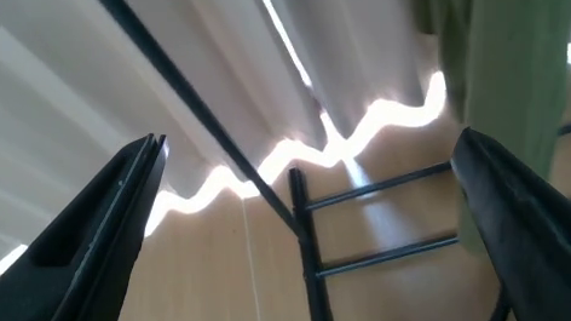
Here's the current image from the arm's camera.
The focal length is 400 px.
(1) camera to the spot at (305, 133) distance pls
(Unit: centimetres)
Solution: 95.4 centimetres.
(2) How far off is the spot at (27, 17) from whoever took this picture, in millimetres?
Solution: 643 millimetres.
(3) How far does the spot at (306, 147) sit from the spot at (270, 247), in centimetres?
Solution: 26.1 centimetres.
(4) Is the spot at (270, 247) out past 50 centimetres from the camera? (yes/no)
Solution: Yes.
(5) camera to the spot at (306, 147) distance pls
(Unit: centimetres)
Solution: 99.0 centimetres.
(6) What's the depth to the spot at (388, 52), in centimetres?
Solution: 84.3 centimetres.
